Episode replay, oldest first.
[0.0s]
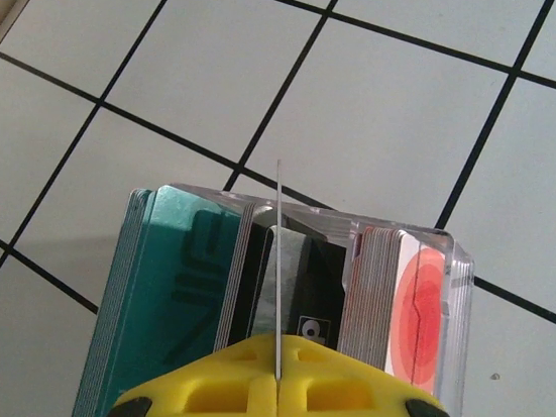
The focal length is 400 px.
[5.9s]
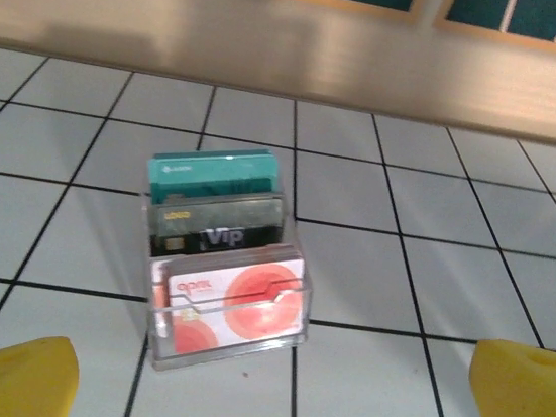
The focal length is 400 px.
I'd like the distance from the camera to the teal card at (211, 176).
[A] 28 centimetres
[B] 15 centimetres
A
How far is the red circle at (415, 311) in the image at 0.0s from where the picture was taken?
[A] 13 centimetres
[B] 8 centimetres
A
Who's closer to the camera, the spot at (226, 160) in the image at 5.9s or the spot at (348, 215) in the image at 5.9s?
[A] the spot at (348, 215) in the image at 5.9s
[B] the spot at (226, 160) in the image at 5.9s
B
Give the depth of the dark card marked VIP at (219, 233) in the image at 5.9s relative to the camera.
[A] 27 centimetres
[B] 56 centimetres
A
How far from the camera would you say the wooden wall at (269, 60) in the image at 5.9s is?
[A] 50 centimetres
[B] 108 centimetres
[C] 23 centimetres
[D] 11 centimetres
A
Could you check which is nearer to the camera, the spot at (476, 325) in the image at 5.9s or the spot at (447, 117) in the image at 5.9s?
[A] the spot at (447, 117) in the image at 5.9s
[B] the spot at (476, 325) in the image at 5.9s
B
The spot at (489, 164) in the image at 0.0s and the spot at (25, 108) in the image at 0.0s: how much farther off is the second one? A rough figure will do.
6 centimetres.
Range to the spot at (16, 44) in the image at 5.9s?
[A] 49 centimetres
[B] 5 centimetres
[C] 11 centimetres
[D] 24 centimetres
A
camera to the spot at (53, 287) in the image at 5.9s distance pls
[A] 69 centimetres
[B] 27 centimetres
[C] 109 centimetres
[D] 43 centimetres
B
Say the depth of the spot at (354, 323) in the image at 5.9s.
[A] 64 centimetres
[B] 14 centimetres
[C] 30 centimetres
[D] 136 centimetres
C
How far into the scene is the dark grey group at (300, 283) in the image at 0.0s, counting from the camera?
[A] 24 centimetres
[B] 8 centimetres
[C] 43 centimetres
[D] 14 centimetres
D
